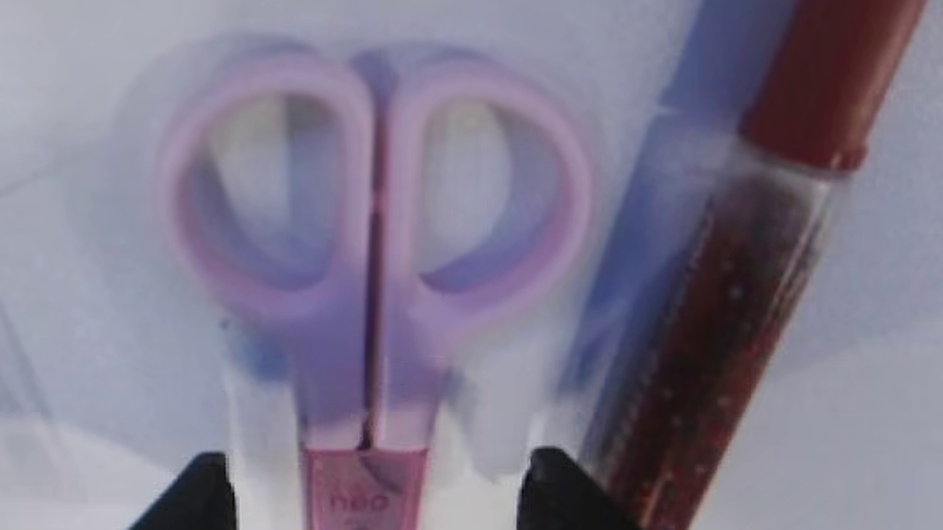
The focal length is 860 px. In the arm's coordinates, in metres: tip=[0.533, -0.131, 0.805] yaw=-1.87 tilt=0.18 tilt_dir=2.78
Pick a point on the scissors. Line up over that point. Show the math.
Scissors: pixel (369, 331)
Where the gripper would land: (373, 463)
Error right in the image ≈ -0.001 m
Error up in the image ≈ 0.021 m
Image right, in the arm's axes = (cos(yaw), sin(yaw)) = (cos(-1.87), sin(-1.87)) = (-0.295, -0.956)
Image up, in the arm's axes = (-sin(yaw), cos(yaw)) = (0.956, -0.295)
Move = error right × image right + error up × image up = -0.001 × (-0.295, -0.956) + 0.021 × (0.956, -0.295) = (0.020, -0.005) m
New position = tip + move = (0.533, -0.131) + (0.020, -0.005) = (0.553, -0.136) m
Length of the move = √(0.020² + (-0.005)²) = 0.021 m
Already lined up (within 0.02 m)? 0.021 ≥ 0.02, so no
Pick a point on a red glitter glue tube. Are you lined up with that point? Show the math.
Red glitter glue tube: pixel (804, 132)
Where the gripper would land: (373, 463)
Error right in the image ≈ 0.047 m
Error up in the image ≈ 0.050 m
Image right, in the arm's axes = (cos(yaw), sin(yaw)) = (cos(-1.87), sin(-1.87)) = (-0.295, -0.956)
Image up, in the arm's axes = (-sin(yaw), cos(yaw)) = (0.956, -0.295)
Move = error right × image right + error up × image up = 0.047 × (-0.295, -0.956) + 0.050 × (0.956, -0.295) = (0.034, -0.060) m
New position = tip + move = (0.533, -0.131) + (0.034, -0.060) = (0.567, -0.191) m
Length of the move = √(0.034² + (-0.060)²) = 0.069 m
Lined up (within 0.02 m)? 0.069 ≥ 0.02, so no
